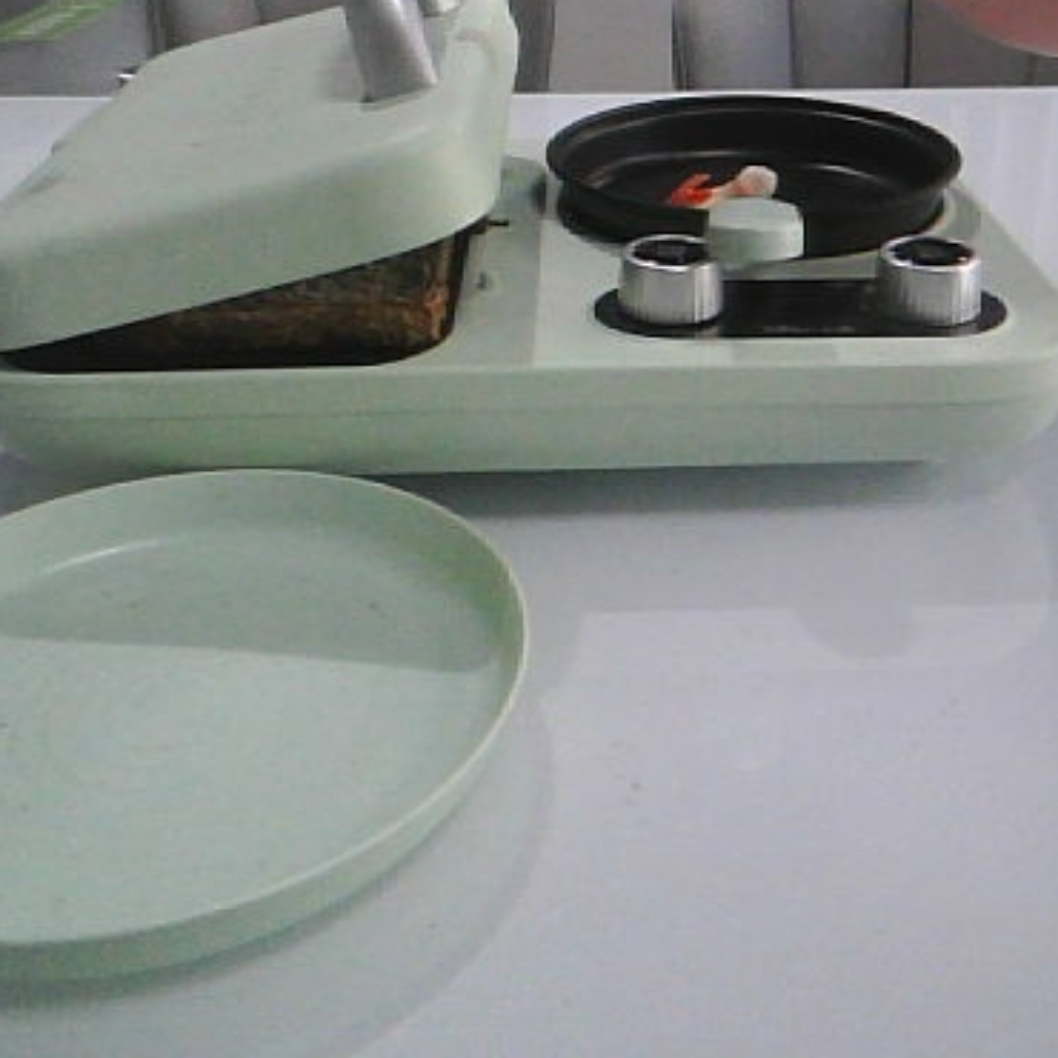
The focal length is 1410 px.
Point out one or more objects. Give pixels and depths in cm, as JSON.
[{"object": "green breakfast maker lid", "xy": [270, 167], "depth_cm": 40.6}, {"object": "green round plate", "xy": [127, 716], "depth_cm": 35.6}]
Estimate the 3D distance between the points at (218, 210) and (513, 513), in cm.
13.9
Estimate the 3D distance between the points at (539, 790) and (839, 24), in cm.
116.7
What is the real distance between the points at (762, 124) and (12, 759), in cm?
41.8
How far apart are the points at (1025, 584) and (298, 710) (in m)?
0.216
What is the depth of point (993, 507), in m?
0.465
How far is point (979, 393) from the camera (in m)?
0.427
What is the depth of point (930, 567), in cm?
43.3
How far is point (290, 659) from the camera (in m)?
0.379
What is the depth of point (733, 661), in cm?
39.0
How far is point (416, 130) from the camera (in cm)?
40.6
